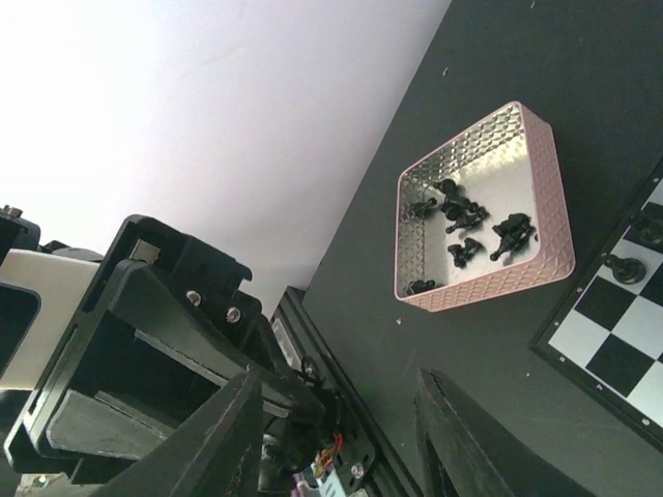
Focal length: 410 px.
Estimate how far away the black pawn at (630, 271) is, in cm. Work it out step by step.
True span ≈ 2.6 cm
Endpoints: (608, 268), (645, 273)
Span in pixels = √((645 - 608)² + (273 - 268)²) = 37 px
Distance from the camera = focal length · true span / span in pixels = 410 · 2.6 / 37 = 28.8 cm
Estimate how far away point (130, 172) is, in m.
0.636
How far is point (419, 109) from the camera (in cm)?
61.8
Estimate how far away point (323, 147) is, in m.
0.730
